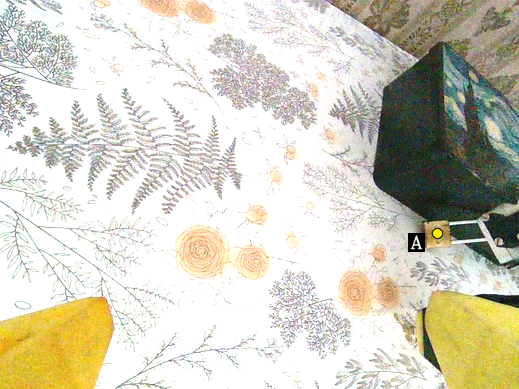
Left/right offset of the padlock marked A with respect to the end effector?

About 19.0 centimetres right, I think.

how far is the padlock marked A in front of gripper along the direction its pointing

Something like 22.3 centimetres.

